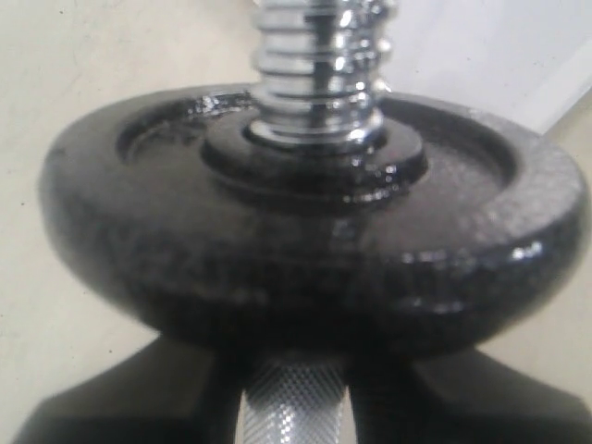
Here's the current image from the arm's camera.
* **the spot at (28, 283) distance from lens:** 282 millimetres
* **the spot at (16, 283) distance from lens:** 283 millimetres
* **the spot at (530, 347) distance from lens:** 237 millimetres
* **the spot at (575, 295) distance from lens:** 240 millimetres
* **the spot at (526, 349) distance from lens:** 237 millimetres
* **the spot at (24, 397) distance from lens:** 264 millimetres
